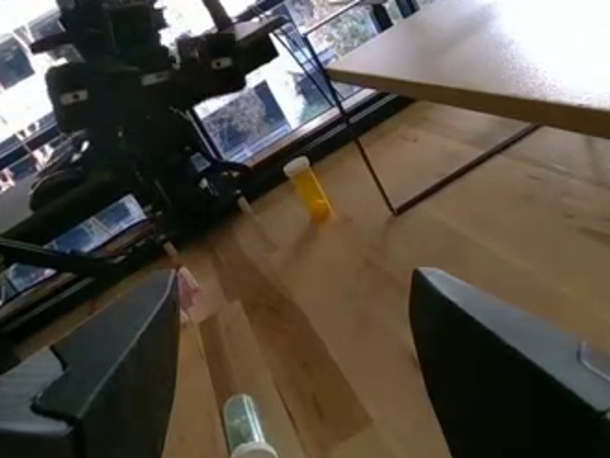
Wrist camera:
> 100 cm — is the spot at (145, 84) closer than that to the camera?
Yes.
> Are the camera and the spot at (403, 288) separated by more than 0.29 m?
Yes.
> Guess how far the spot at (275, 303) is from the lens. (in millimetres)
Approx. 517 mm.
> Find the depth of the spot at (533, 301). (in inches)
Approx. 14.7 in.
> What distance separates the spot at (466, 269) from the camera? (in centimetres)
Approx. 43.1 cm.
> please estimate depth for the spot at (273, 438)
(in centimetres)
Approx. 37.5 cm.
